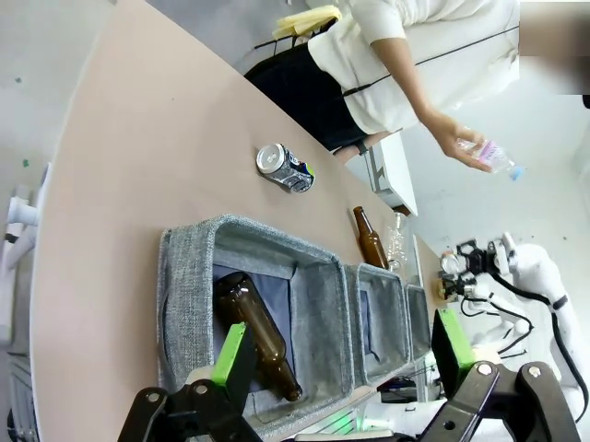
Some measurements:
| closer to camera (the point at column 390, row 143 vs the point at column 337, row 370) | point at column 337, row 370 |
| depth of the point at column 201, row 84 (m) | 0.439 |
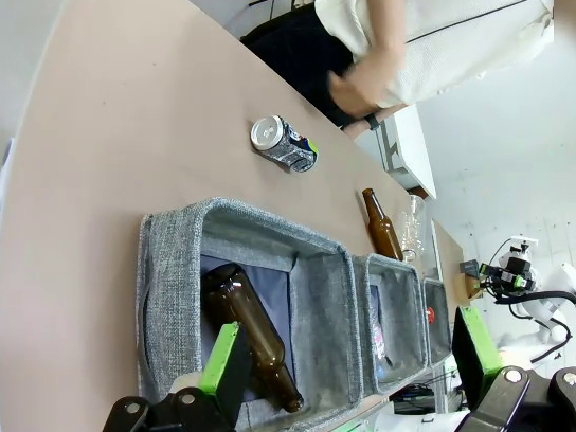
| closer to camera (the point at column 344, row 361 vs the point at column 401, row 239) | point at column 344, row 361 |
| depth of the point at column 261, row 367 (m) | 0.384 |
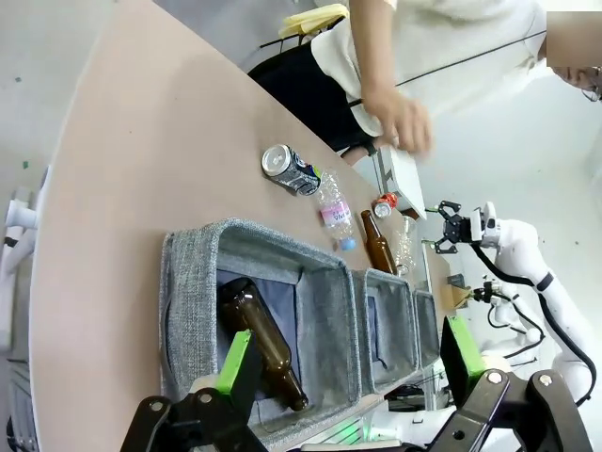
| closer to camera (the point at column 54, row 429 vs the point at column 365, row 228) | point at column 54, row 429 |
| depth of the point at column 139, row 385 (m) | 0.269 |
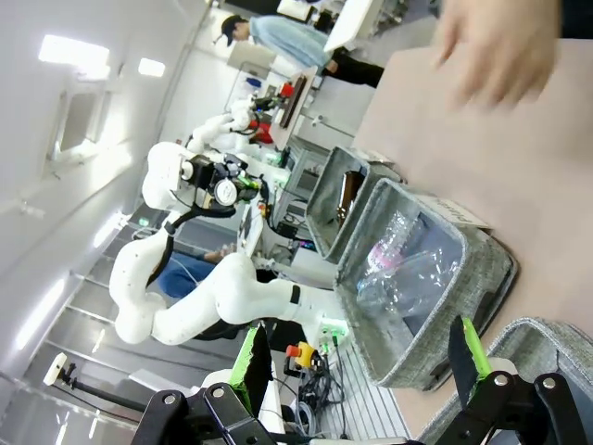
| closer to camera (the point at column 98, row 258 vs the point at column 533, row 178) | point at column 533, row 178 |
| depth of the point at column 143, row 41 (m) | 3.087 |
